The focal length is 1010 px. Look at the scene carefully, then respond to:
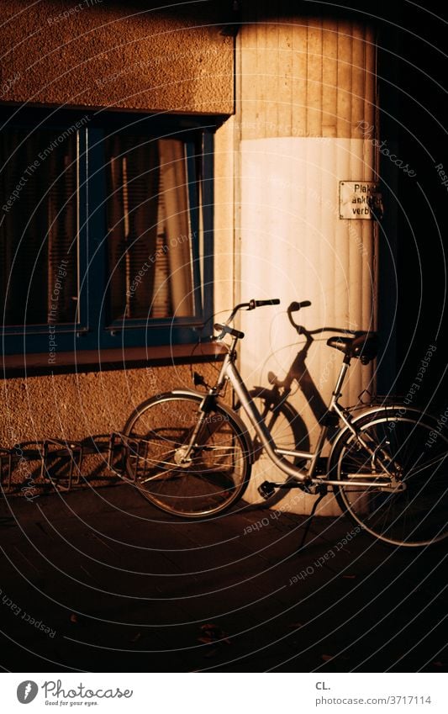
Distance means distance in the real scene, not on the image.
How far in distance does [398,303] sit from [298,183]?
1.79m

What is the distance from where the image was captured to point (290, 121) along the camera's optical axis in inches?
262

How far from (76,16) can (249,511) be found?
351cm

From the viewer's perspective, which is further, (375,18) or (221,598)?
(375,18)

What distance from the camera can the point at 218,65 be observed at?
23.4ft

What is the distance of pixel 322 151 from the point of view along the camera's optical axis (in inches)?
261

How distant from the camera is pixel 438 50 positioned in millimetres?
8133

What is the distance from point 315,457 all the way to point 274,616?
1.39 m

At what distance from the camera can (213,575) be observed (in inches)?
225

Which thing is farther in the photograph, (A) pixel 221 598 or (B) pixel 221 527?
(B) pixel 221 527

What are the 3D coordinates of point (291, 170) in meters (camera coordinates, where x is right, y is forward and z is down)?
(0.45, 6.68, -1.24)

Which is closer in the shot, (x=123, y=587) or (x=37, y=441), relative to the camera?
(x=123, y=587)

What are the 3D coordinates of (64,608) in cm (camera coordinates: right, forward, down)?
(-83, 522, 130)

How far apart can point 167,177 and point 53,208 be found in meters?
0.90

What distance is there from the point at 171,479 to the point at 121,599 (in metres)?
2.00

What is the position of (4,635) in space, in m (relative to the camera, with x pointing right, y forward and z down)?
(-1.06, 4.89, 1.35)

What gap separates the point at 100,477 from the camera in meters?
7.18

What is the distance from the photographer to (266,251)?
22.6 ft

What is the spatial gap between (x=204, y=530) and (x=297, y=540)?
0.62 metres

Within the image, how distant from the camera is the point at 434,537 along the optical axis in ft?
20.4

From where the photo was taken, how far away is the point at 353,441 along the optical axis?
6.33 m
